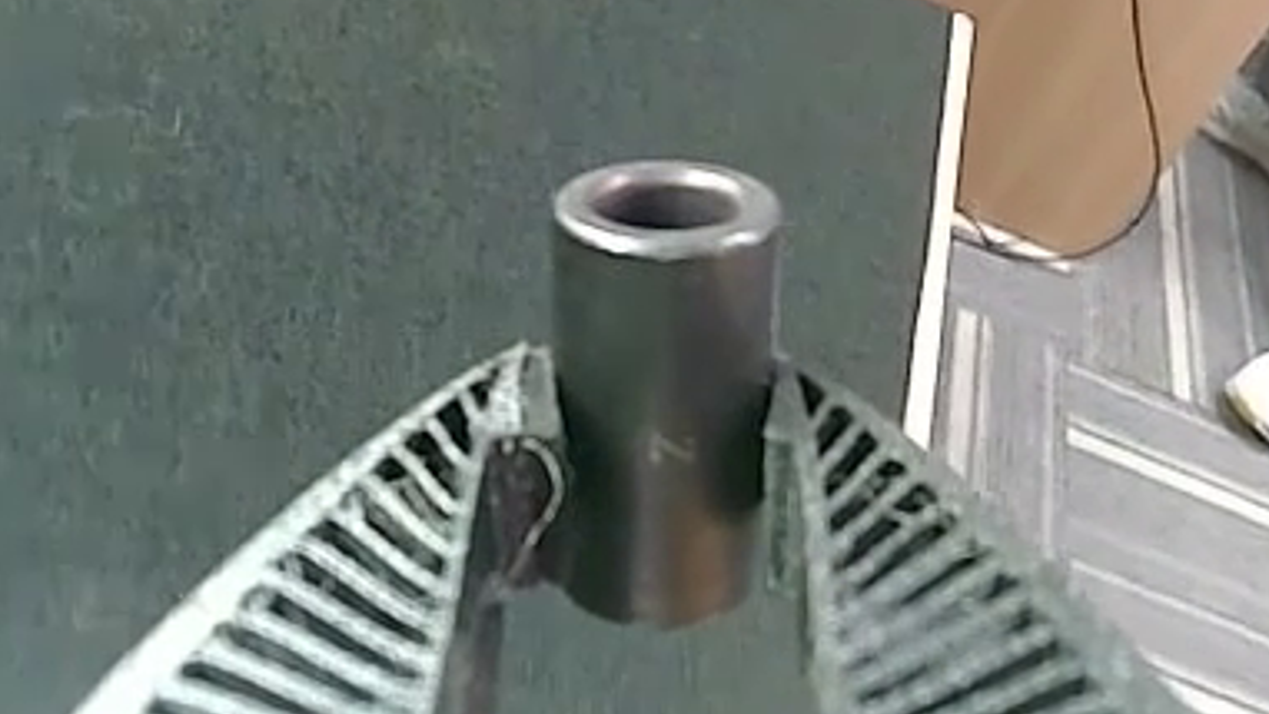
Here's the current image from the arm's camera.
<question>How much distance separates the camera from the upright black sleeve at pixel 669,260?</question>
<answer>Looks like 11.9 centimetres.</answer>
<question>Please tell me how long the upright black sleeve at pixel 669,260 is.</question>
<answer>It comes to about 4.0 centimetres.</answer>
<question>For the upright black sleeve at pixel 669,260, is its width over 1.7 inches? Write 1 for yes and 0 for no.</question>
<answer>0</answer>
